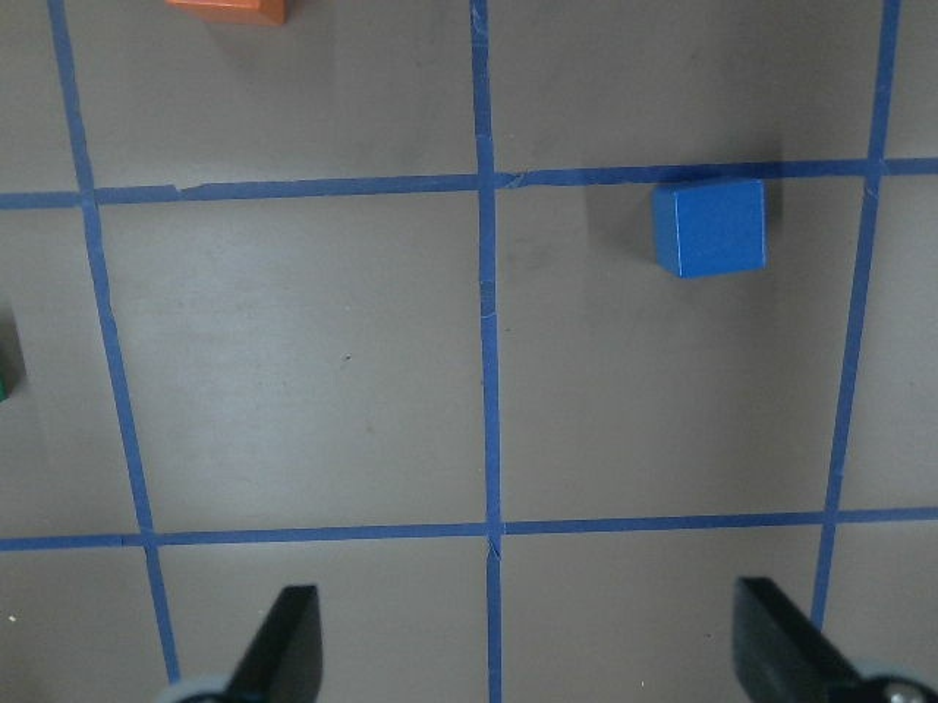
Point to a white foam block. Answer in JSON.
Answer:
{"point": null}
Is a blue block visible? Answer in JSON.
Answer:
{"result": true}
